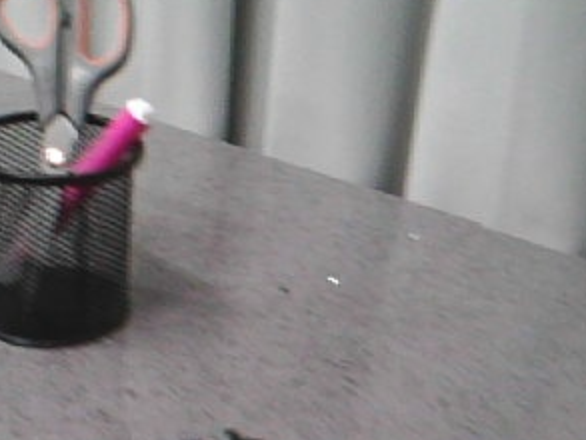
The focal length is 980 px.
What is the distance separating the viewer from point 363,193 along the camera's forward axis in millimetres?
693

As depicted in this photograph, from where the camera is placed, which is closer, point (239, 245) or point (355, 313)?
point (355, 313)

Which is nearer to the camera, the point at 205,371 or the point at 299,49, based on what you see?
the point at 205,371

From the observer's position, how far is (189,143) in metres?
0.749

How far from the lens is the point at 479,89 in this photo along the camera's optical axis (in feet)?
2.102

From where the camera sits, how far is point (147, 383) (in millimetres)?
466

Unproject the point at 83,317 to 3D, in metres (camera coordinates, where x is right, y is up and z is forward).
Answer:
(-0.106, -0.049, 0.486)

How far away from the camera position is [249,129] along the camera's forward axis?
76.6cm

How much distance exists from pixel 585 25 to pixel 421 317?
0.677ft

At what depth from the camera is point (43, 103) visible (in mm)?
510

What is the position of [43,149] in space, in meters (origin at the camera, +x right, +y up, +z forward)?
(-0.129, 0.037, 0.499)

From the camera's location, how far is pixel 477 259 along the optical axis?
2.029 feet

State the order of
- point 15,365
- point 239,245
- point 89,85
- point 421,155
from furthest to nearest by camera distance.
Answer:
point 421,155
point 239,245
point 89,85
point 15,365

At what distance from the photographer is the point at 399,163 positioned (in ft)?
2.362

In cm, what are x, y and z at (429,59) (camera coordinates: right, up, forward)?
(9.0, 10.7, 66.4)

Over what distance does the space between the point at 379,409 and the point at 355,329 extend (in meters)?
0.070

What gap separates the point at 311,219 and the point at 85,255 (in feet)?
0.681

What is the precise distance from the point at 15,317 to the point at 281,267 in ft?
0.563

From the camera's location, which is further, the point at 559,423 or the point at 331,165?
the point at 331,165

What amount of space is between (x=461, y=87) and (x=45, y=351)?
1.063ft

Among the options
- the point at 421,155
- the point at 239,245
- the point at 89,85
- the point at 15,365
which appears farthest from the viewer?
the point at 421,155

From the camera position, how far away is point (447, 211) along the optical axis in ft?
2.242

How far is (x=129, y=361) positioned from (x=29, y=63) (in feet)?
0.552
